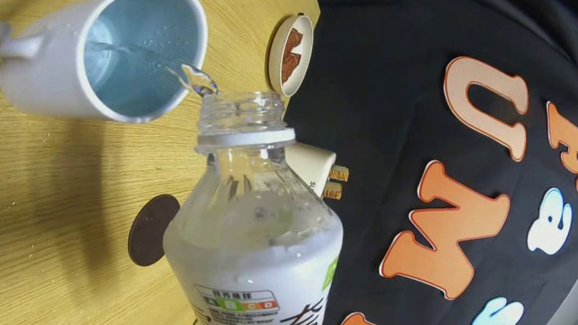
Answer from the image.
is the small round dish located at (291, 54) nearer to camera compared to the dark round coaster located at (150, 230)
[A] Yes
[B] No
B
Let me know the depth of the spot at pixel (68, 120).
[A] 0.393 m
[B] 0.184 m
B
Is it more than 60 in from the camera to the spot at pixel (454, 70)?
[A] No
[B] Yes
A
